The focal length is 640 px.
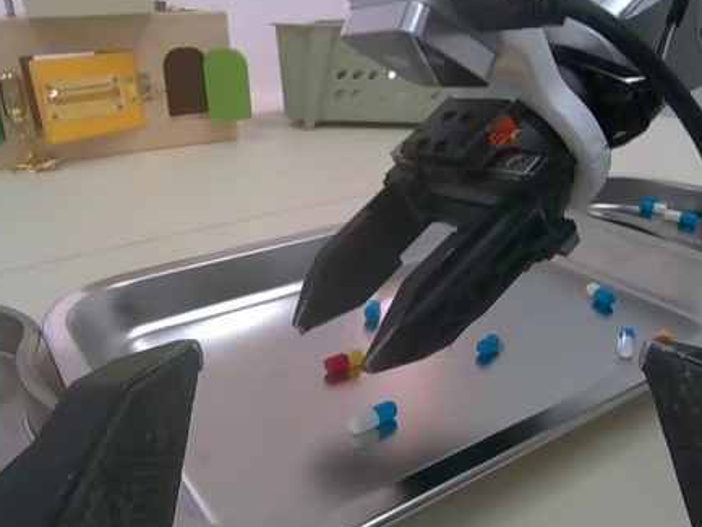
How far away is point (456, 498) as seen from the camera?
193 mm

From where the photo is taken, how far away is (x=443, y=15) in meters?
0.176

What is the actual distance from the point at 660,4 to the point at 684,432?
0.655ft

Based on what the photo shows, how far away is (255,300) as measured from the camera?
0.341 m

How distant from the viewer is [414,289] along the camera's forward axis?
0.654 feet

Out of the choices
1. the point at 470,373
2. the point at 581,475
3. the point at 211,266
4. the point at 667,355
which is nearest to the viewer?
the point at 667,355

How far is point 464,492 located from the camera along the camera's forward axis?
19.6cm

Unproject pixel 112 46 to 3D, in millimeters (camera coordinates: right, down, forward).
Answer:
(-227, -207, 627)

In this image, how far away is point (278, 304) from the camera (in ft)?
1.110

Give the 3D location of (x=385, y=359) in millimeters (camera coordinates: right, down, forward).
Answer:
(11, 29, 194)

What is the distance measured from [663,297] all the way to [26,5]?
0.562 metres

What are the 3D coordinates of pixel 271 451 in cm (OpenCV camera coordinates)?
(-2.7, 6.5, 21.9)

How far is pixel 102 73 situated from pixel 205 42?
0.353ft

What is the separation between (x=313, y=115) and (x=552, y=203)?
0.578 m

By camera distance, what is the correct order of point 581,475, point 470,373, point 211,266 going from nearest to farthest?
point 581,475 → point 470,373 → point 211,266

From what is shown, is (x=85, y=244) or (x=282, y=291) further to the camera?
(x=85, y=244)

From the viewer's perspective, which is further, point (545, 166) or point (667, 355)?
point (545, 166)

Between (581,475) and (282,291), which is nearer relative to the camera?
(581,475)

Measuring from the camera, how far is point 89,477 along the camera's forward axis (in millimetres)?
62

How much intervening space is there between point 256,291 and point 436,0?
204mm

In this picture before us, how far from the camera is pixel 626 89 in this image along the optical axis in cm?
22.8

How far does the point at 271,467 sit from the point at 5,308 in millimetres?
165

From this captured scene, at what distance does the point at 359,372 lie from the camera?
0.271 meters
